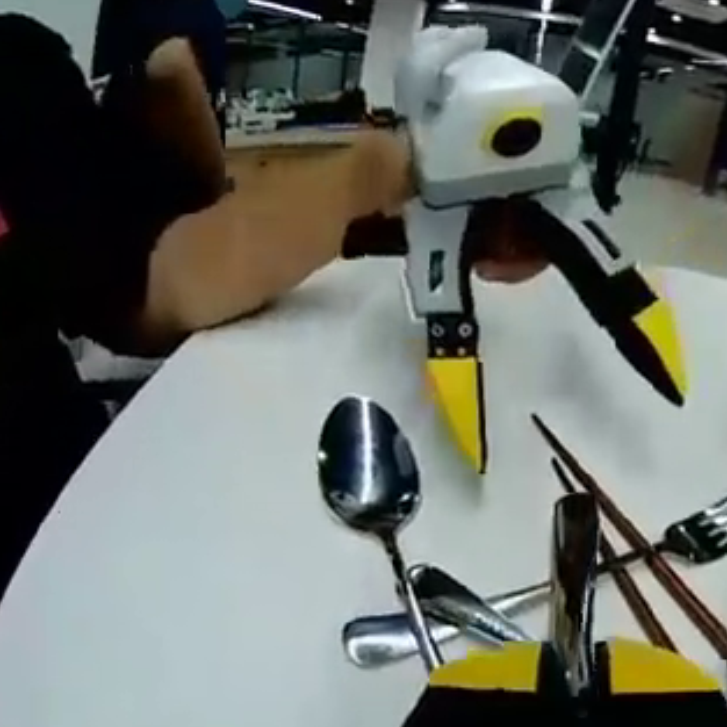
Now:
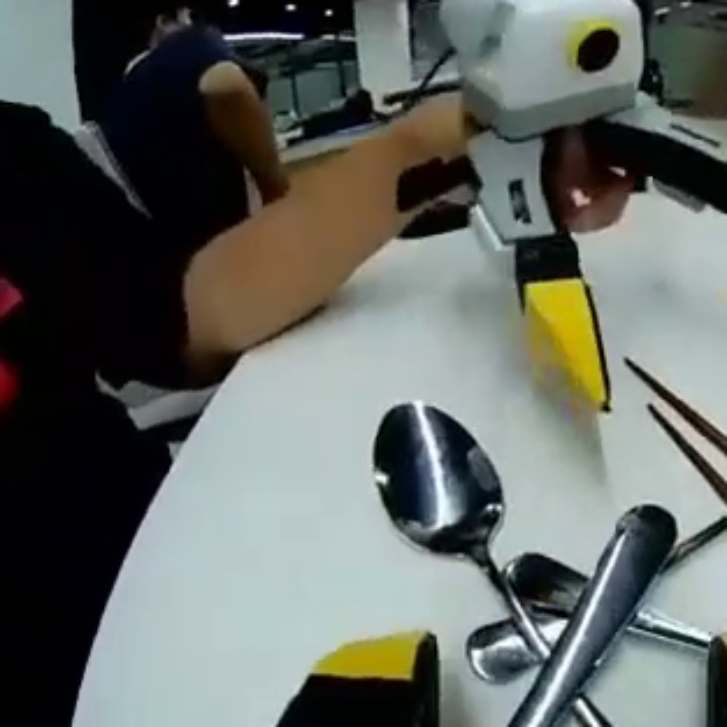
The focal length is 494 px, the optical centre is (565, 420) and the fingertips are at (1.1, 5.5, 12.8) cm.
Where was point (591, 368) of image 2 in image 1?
[471, 439]
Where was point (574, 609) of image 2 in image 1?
[460, 621]
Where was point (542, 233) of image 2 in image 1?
[450, 309]
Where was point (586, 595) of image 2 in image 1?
[470, 614]
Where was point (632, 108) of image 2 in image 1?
[564, 188]
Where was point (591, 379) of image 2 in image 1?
[471, 448]
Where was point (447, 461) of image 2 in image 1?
[378, 447]
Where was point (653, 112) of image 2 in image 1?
[582, 199]
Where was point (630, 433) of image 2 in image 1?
[522, 483]
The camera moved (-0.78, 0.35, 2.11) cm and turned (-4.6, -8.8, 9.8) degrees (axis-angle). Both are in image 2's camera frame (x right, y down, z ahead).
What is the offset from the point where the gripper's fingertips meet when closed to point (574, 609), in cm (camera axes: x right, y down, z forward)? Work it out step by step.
In image 1: (460, 621)
Lens distortion: too large to triangulate
Estimated depth ≈ 13.9 cm
Right of the camera ≈ 0.3 cm
Down from the camera ≈ 5.6 cm
From the fingertips = (right, down, depth) − fingertips = (0.3, 5.6, 13.9) − (1.1, 5.5, 12.8) = (-0.8, 0.1, 1.1) cm
Is that point where the fingertips would close? maybe
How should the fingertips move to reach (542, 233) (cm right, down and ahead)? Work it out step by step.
In image 1: (450, 309)
Lens distortion: too large to triangulate
Estimated depth ≈ 17.9 cm
Right of the camera ≈ -0.9 cm
Down from the camera ≈ -7.1 cm
From the fingertips = (right, down, depth) − fingertips = (-0.9, -7.1, 17.9) − (1.1, 5.5, 12.8) = (-2.0, -12.6, 5.1) cm
Is that point where the fingertips would close? no
